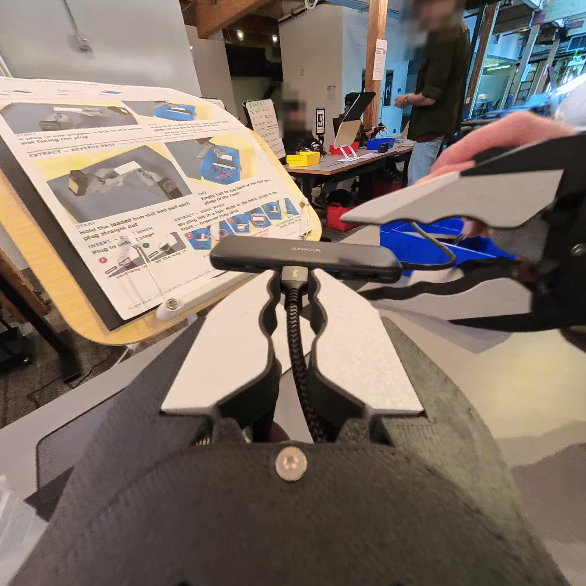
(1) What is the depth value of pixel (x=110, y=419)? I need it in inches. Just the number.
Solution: 2.4
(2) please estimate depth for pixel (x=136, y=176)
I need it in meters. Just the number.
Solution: 0.286
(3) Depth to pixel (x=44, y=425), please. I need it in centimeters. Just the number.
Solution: 34.4
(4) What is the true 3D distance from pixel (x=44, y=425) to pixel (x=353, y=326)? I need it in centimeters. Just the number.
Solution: 48.1
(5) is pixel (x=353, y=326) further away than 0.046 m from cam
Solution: Yes.
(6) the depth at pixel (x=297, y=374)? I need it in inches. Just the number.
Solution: 4.0
